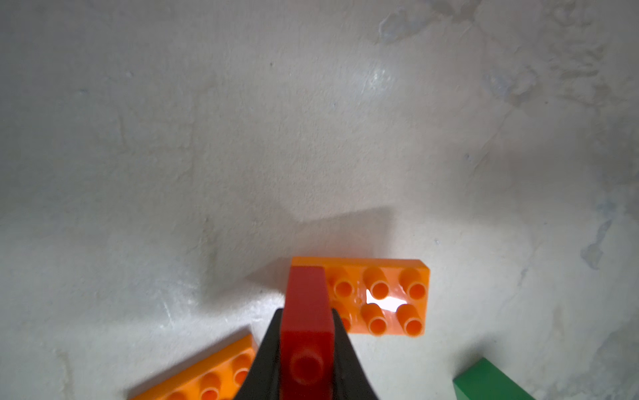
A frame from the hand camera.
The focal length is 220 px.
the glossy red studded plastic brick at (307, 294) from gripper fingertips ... 0.9 in
